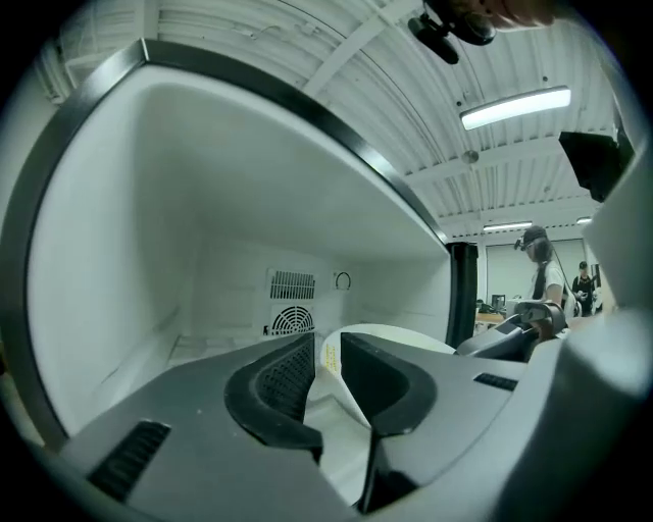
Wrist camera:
> Estimate the camera's range to pixel (x=383, y=144). Report lengths in feet. Return JSON.
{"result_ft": 6.8}
> Estimate the camera's range to pixel (x=385, y=140). Report lengths in feet. Return JSON.
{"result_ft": 6.6}
> Estimate the camera's range to pixel (x=411, y=154). Report lengths in feet. Return JSON.
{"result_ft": 7.1}
> Estimate the camera's range to pixel (x=438, y=189). Report lengths in feet. Return JSON.
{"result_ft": 9.7}
> Estimate the camera's range to pixel (x=385, y=154). Report lengths in feet. Return JSON.
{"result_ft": 7.3}
